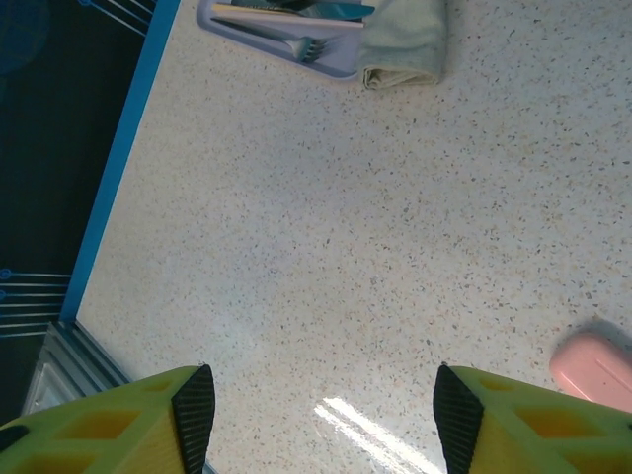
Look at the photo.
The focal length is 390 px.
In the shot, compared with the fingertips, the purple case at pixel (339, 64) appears higher.
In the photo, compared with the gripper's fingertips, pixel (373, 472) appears lower.
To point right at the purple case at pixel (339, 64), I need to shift 20 millimetres to the right and 59 millimetres up.
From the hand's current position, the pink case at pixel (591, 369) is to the right.
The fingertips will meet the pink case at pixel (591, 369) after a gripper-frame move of 179 millimetres to the right, 116 millimetres down and 122 millimetres forward.
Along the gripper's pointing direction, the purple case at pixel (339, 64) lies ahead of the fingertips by 374 millimetres.
